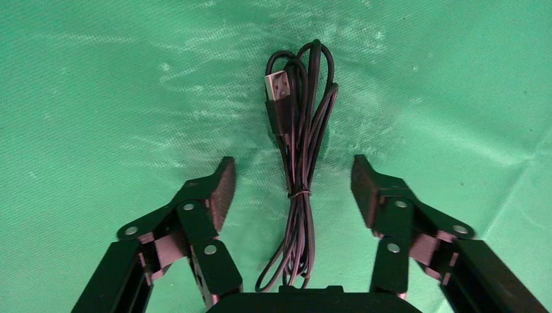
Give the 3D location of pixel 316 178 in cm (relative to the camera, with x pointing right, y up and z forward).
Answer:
(2.3, -1.2, 16.8)

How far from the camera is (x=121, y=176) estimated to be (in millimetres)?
146

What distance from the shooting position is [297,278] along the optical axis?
18.3cm

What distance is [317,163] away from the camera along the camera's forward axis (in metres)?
0.165

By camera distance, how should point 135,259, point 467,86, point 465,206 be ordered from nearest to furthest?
point 135,259, point 467,86, point 465,206

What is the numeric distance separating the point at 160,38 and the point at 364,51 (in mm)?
102

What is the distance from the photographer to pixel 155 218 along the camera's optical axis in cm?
10.8

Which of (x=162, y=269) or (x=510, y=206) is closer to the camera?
(x=162, y=269)

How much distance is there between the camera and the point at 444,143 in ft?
0.585

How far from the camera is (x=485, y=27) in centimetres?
15.8

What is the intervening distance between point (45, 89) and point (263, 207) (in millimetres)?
121

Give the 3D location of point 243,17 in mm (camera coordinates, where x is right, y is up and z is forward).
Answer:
(-16, 67, 134)

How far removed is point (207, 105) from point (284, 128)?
41 millimetres

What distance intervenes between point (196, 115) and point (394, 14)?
115mm

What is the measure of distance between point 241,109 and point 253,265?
0.322 ft

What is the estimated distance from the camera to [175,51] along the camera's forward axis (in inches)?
5.22

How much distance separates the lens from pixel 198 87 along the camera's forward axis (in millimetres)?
140

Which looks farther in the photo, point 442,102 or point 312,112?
point 442,102

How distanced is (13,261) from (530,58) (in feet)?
1.036

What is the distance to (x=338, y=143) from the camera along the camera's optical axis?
164 mm

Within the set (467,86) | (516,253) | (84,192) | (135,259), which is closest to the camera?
(135,259)

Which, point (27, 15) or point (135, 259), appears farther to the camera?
point (27, 15)

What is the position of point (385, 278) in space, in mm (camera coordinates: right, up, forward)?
(30, -33, 79)
